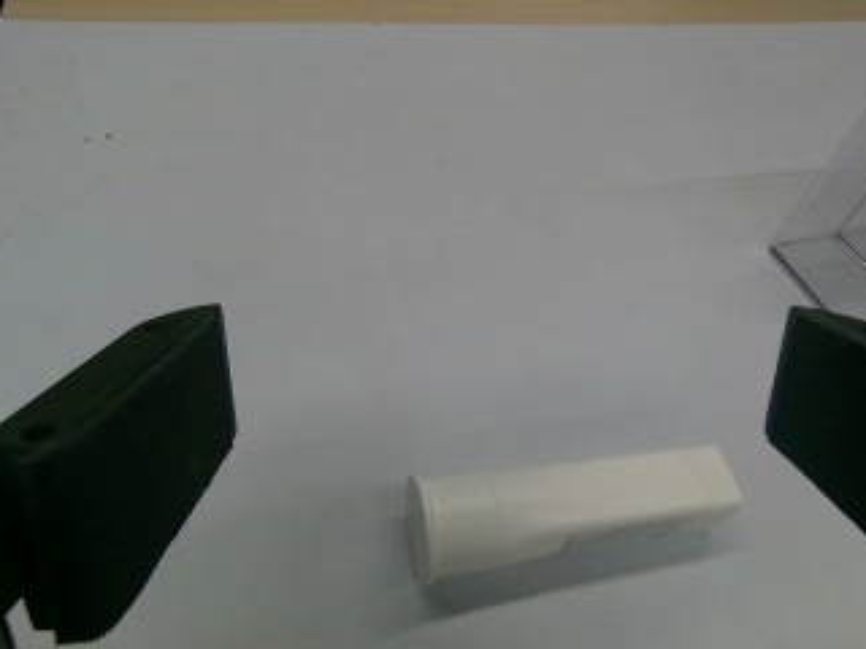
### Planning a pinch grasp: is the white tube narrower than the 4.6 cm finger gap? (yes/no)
Yes.

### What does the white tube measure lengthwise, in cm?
Roughly 9.1 cm.

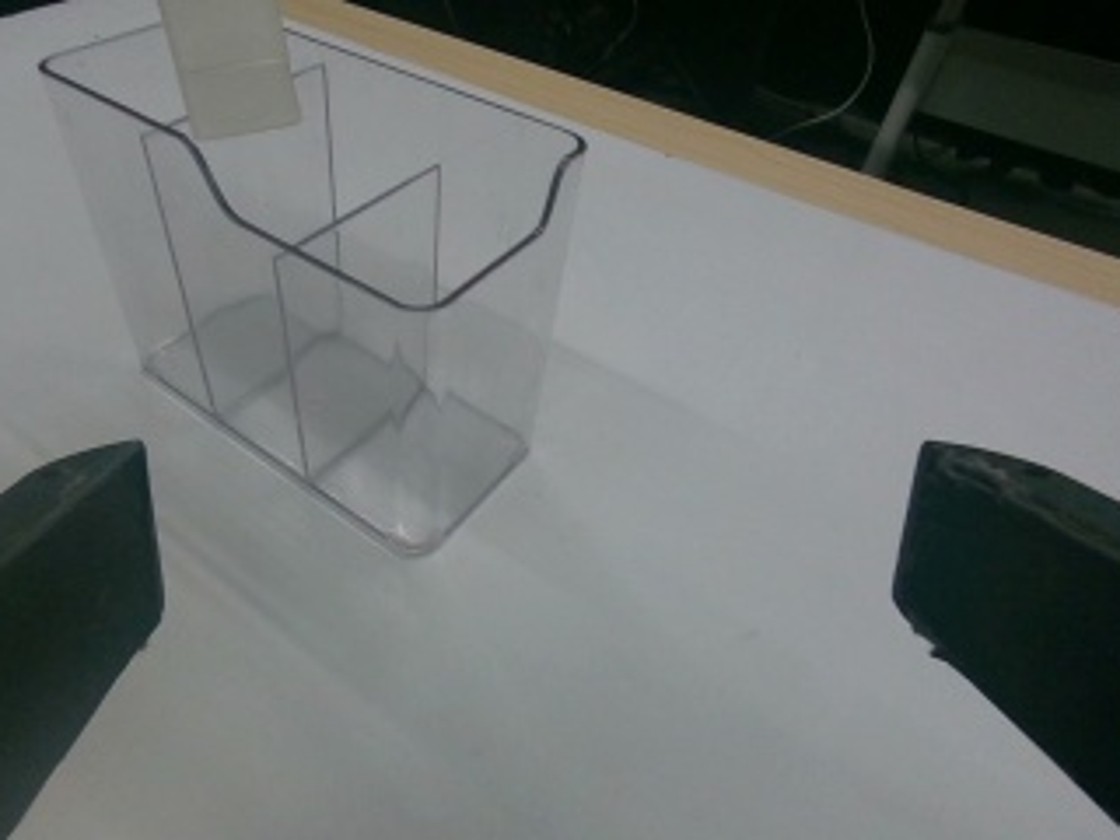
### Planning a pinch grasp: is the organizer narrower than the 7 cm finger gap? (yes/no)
No.

